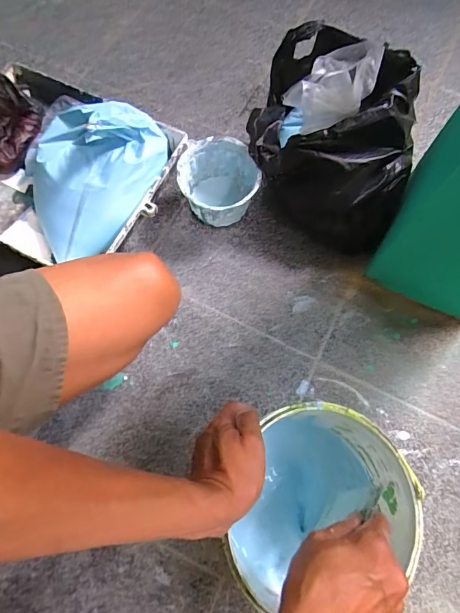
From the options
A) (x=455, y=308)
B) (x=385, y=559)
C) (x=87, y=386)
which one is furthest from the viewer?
(x=455, y=308)

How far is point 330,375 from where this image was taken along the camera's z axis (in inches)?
23.24

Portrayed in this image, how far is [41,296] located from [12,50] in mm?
685

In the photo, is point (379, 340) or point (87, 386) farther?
point (379, 340)

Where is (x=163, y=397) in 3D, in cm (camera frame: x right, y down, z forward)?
(-9.3, 12.8, 56.6)

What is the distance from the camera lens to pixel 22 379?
36.9cm

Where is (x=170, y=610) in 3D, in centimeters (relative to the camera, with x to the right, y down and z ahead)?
(-7.1, 36.1, 48.0)

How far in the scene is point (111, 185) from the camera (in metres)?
0.589

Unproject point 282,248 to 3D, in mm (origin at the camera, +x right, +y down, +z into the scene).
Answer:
(85, -95, 657)

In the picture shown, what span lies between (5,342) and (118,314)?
10.2 cm

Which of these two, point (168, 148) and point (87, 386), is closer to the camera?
point (87, 386)

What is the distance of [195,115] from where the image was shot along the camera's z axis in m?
0.749

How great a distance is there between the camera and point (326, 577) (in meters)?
0.269

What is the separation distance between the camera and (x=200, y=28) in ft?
2.746

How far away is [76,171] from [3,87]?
0.186 metres

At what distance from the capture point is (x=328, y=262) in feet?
2.154

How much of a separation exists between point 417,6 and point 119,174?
80.1 centimetres

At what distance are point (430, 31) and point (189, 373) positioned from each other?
0.890 meters

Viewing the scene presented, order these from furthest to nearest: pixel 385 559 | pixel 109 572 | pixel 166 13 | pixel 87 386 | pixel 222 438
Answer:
pixel 166 13
pixel 109 572
pixel 87 386
pixel 222 438
pixel 385 559

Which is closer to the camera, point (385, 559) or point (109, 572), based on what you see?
point (385, 559)

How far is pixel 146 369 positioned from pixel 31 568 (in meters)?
0.270

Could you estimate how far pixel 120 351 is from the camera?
0.428 meters

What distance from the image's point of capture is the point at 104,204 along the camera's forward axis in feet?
1.928
